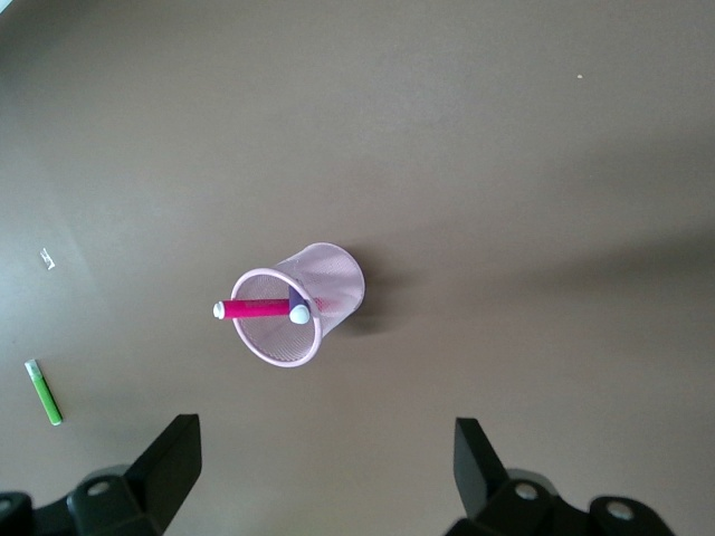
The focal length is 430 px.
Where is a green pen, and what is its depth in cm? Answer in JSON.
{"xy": [44, 393], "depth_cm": 77.9}
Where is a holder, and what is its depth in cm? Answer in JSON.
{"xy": [334, 280], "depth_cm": 39.3}
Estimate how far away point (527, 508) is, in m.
0.098
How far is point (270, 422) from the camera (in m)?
0.555
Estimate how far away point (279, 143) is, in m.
0.418
